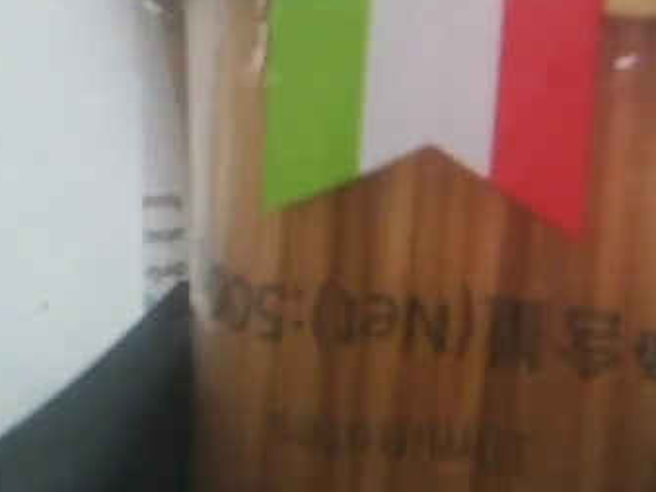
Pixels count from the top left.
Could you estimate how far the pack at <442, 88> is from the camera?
77 millimeters
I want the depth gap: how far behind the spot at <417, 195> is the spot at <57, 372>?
57 millimeters
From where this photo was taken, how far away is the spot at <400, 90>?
78 millimeters
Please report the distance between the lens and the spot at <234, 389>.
88 millimeters
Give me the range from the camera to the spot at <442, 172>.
79 millimeters
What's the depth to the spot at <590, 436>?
83 millimeters
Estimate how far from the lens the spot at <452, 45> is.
76 millimeters
